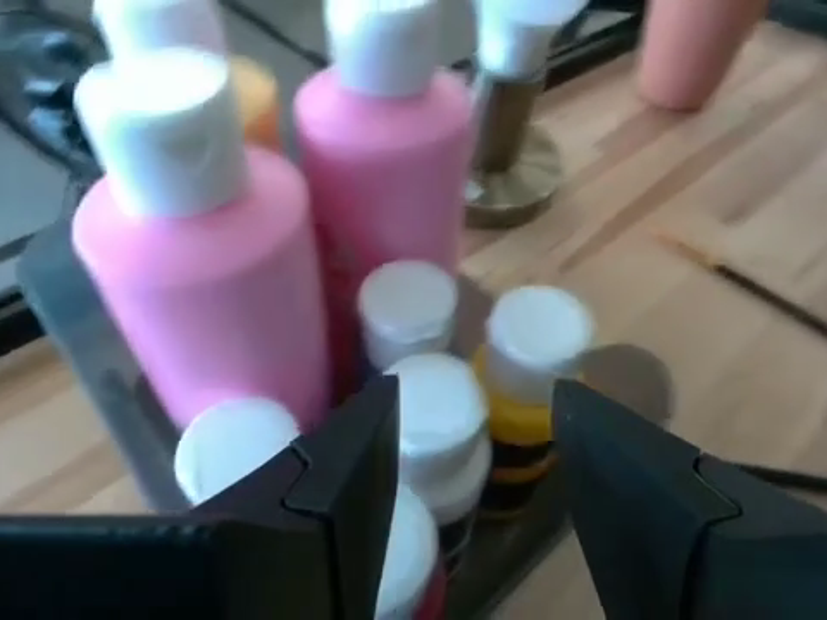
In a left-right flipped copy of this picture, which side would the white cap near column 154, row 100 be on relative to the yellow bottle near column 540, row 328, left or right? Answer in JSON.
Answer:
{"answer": "right"}
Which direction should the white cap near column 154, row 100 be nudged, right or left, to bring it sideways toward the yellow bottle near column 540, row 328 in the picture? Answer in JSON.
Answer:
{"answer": "right"}
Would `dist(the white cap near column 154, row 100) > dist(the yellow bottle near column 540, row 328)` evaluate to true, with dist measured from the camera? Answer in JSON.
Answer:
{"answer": "no"}
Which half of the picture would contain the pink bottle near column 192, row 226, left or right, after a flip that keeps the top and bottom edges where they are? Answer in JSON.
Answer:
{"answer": "right"}
